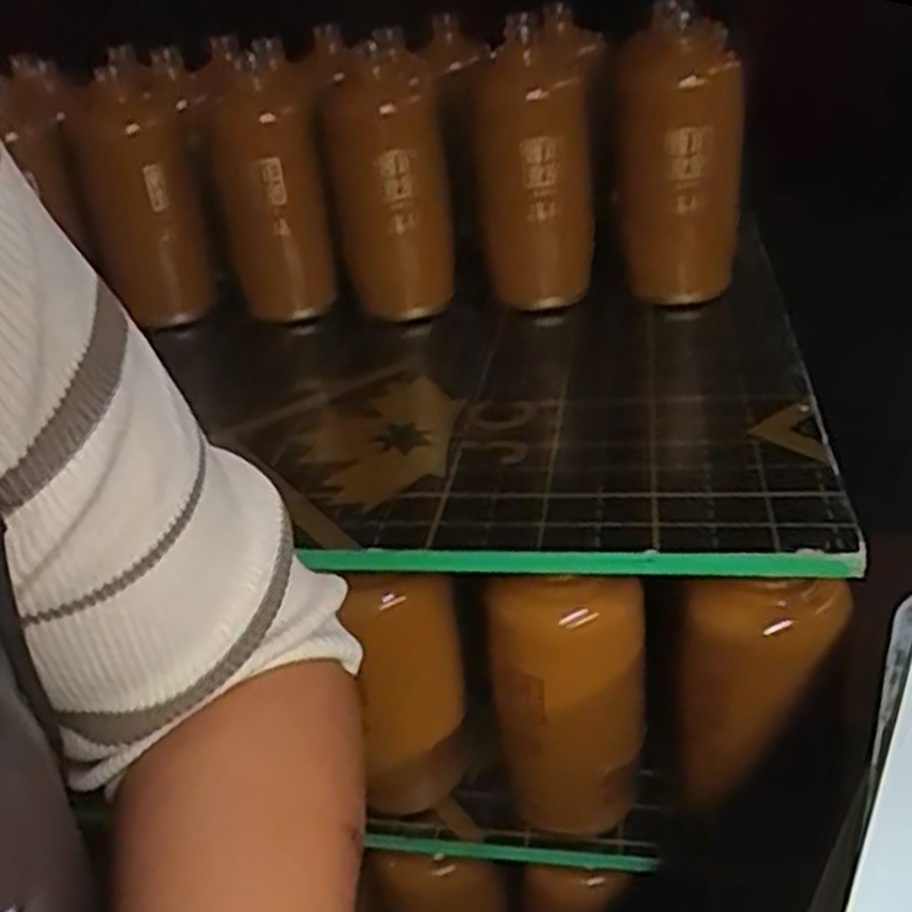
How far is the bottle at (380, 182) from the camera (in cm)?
73.4
